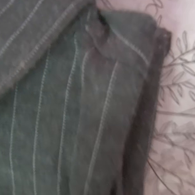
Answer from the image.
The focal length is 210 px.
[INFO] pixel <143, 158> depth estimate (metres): 0.10
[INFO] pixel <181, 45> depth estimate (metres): 0.10
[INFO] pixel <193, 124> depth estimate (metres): 0.10
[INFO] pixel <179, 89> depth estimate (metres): 0.10
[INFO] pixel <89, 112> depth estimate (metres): 0.10
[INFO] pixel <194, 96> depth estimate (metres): 0.10
